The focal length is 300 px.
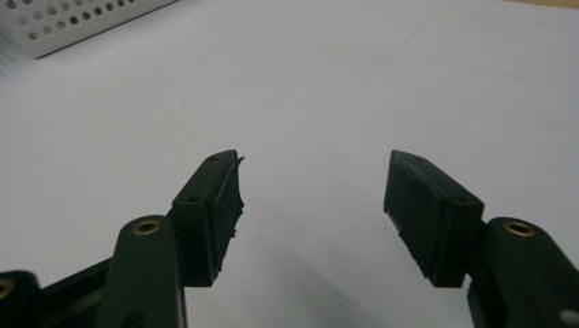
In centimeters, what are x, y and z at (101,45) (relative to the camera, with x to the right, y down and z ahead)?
(-21.6, -13.6, 34.0)

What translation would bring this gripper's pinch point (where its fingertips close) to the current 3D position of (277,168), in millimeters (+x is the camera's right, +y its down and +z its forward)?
(-16, -3, 71)

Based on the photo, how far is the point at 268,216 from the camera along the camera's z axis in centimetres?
16.1

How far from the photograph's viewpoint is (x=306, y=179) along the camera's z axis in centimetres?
17.5

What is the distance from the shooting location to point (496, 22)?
287mm

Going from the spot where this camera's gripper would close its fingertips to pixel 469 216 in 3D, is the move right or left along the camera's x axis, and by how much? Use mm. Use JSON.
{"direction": "right", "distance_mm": 34}

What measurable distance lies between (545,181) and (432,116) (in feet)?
0.238

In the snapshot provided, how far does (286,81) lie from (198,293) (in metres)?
0.177

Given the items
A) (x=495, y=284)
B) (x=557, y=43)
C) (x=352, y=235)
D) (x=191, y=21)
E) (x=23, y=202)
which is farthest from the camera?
(x=191, y=21)

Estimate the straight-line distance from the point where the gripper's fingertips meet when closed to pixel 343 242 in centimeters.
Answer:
5.0

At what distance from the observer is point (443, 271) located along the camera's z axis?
77 millimetres

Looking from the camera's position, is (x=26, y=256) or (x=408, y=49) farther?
(x=408, y=49)

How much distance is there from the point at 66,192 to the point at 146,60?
0.168 metres

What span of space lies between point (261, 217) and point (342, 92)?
0.407 feet

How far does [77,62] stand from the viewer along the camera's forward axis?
0.318 metres

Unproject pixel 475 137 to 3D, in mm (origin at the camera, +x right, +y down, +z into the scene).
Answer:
(117, -17, 185)

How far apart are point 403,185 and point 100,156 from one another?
0.206 m

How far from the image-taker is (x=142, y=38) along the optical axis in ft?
1.118

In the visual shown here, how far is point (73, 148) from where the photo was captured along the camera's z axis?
219 mm

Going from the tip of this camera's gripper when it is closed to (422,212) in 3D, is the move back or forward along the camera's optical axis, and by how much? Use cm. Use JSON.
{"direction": "back", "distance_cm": 3.0}

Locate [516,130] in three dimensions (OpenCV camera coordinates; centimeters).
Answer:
(14.4, -2.1, 18.6)

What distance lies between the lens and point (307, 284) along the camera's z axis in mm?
134

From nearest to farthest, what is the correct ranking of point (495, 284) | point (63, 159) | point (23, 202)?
point (495, 284) → point (23, 202) → point (63, 159)

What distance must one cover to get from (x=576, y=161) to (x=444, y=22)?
0.193 metres

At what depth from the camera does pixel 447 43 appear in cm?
26.8

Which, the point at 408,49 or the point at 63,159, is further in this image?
the point at 408,49

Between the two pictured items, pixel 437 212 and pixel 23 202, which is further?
pixel 23 202
